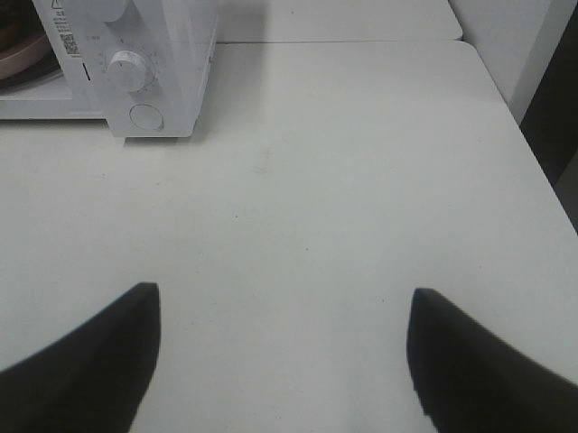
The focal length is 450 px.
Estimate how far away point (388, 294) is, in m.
0.384
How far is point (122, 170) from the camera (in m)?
0.494
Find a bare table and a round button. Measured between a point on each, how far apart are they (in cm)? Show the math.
Bare table: pixel (361, 199), depth ≈ 45.9 cm
Round button: pixel (145, 116), depth ≈ 49.3 cm
Gap across the image ≈ 24.7 cm
Depth gap = 49.3 − 45.9 = 3.4 cm
Total distance = √(gap across the image² + depth gap²) = √(24.7² + 3.4²) = 24.9 cm
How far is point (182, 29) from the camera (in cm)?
47.2
